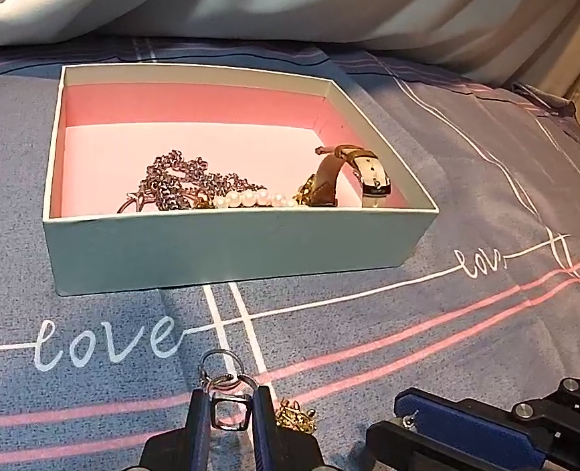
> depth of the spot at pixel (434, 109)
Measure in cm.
45.6
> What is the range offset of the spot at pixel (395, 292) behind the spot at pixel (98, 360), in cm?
8.5
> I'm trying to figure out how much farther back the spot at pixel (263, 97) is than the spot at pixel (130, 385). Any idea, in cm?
15.5
